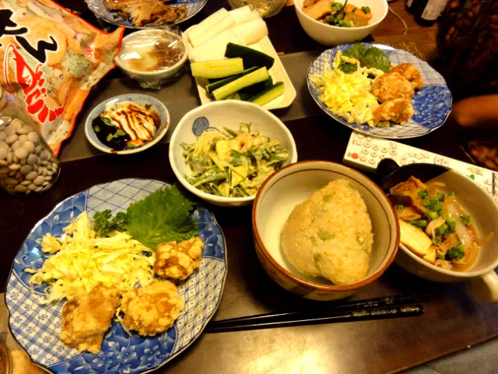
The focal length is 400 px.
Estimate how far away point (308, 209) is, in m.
0.33
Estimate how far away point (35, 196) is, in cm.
41.7
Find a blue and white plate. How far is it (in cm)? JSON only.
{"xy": [422, 100], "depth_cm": 49.5}
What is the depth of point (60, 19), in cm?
46.1
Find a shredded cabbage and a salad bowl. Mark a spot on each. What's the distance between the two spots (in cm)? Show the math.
Shredded cabbage: pixel (91, 262), depth ~ 36.7 cm
Salad bowl: pixel (217, 123), depth ~ 44.5 cm
Difference across the image ~ 17.7 cm
Depth difference = 44.5 - 36.7 = 7.8 cm
Straight-line distance = sqrt(difference across the image**2 + depth difference**2) = sqrt(17.7**2 + 7.8**2) = 19.3 cm
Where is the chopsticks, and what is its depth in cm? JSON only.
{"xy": [328, 315], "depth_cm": 34.7}
